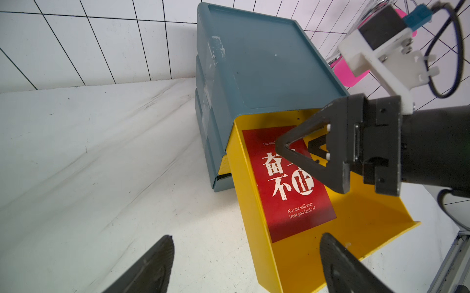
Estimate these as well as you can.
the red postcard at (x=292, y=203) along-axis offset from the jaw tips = 9.6 cm
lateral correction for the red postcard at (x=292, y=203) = Right
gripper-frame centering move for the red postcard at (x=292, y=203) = 6.5 cm right and 6.8 cm down
